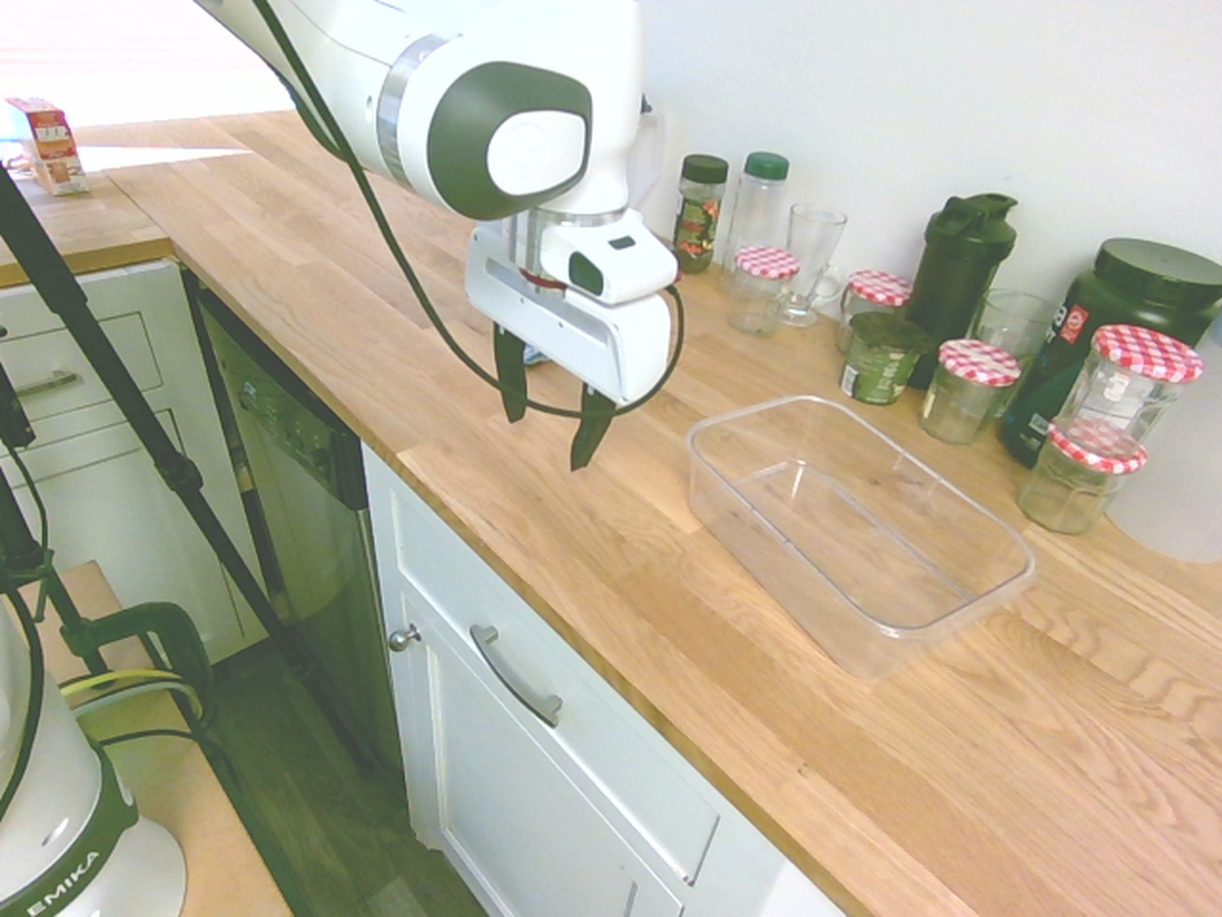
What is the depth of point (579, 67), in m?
0.429
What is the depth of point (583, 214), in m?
0.493
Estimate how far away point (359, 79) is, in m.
0.420
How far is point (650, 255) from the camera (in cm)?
50.9
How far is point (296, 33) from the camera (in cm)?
41.2
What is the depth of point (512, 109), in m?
0.390
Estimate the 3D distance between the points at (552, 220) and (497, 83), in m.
0.116
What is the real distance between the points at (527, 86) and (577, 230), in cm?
11.4
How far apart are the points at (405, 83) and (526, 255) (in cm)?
14.1
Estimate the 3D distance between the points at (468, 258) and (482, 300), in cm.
3.5
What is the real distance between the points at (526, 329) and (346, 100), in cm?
20.9
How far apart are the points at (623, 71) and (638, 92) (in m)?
0.023
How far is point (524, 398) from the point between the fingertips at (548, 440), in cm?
4.5
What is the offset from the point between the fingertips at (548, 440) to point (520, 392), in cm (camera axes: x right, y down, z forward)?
-2.5, -4.2, 0.2
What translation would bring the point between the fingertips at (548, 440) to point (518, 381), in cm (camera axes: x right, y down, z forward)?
-2.6, -5.1, -0.8
